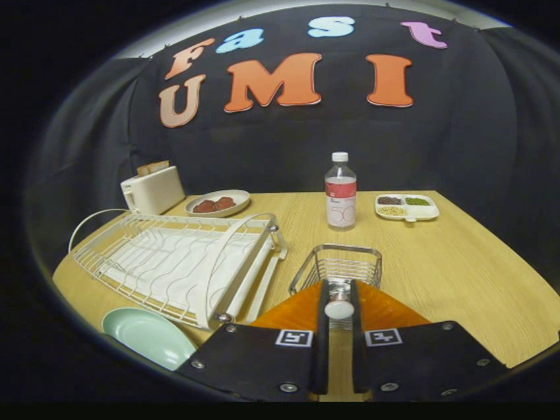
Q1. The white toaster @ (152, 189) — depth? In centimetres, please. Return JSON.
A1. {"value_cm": 59.9}

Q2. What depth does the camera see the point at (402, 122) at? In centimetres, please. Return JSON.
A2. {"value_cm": 55.2}

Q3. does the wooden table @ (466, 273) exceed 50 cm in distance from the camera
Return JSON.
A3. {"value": false}

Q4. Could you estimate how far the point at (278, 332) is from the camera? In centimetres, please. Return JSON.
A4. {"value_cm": 7.7}

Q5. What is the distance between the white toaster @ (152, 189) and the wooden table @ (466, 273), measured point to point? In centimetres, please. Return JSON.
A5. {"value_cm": 81.6}

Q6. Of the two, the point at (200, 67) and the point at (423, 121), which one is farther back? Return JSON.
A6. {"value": "point at (200, 67)"}

